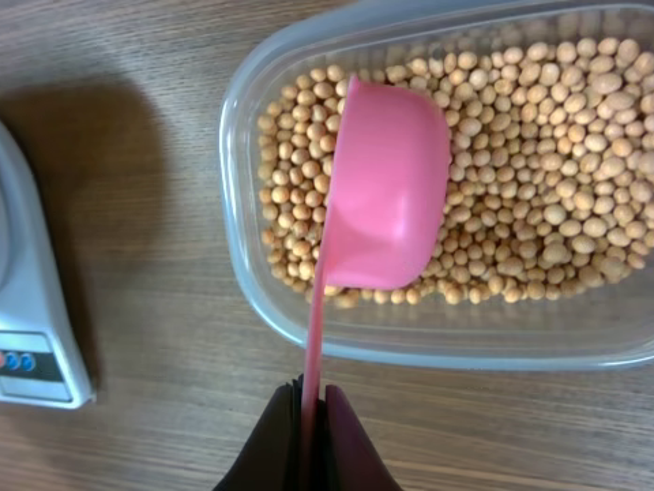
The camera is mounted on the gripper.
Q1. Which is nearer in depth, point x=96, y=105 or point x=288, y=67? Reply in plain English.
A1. I'd say point x=288, y=67.

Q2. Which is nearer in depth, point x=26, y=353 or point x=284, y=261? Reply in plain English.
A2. I'd say point x=284, y=261.

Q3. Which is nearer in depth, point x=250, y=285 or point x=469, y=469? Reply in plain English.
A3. I'd say point x=250, y=285.

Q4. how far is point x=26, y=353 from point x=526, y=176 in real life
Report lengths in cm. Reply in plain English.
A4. ~31.4 centimetres

